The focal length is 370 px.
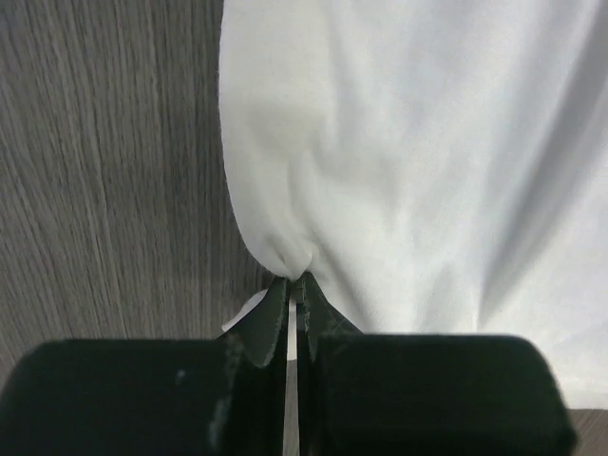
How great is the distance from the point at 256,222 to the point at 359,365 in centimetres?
11.0

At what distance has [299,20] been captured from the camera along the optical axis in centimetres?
10.7

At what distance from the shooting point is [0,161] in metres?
0.13

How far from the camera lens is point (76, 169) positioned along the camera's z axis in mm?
134

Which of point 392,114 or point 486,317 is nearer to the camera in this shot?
point 392,114

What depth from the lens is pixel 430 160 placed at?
0.12 m

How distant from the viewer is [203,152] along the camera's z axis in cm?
12.8

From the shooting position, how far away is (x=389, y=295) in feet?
0.50

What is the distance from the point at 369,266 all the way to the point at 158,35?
0.10 meters

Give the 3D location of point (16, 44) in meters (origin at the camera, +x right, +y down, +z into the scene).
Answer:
(-0.089, -0.057, 0.114)

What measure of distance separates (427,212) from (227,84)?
81mm

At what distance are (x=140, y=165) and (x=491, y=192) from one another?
12.4 cm

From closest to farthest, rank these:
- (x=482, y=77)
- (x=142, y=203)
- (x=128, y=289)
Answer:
(x=482, y=77)
(x=142, y=203)
(x=128, y=289)

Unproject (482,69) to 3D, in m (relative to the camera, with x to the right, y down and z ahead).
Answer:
(0.053, -0.048, 0.110)

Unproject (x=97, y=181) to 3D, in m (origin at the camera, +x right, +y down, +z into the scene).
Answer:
(-0.076, -0.018, 0.136)

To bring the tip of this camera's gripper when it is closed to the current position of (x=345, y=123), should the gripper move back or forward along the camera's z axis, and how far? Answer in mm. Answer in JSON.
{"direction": "back", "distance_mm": 29}

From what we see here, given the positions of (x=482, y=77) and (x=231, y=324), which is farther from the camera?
(x=231, y=324)

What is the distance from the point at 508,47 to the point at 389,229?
6.7 cm

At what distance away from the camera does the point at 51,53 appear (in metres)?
0.11

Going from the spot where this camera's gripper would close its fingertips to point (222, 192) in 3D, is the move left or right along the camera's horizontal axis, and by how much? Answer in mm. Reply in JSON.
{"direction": "left", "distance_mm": 26}

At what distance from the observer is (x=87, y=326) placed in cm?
17.4

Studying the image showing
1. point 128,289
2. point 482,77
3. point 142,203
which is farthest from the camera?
point 128,289

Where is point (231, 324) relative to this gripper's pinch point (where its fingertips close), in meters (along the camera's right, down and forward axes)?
(-0.029, 0.023, 0.012)

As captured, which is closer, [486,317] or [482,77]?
[482,77]

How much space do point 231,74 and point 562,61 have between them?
98mm

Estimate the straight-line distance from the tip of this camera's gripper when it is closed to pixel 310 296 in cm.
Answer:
3.8

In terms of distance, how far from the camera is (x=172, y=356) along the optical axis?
0.03 meters
